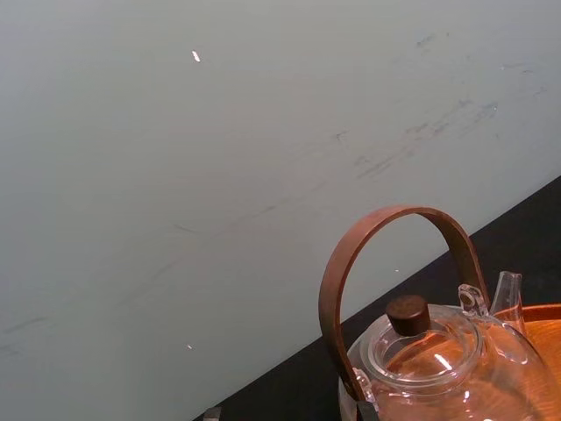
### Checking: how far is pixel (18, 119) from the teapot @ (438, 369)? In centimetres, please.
About 41.9 centimetres.

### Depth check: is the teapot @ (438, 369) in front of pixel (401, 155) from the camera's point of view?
yep

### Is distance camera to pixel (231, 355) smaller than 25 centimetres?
nope

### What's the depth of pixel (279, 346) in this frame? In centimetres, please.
Somewhere near 46.1 centimetres.

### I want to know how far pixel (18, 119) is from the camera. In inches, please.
Pixel (18, 119) sits about 13.5 inches away.

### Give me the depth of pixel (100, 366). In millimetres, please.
410 millimetres from the camera.

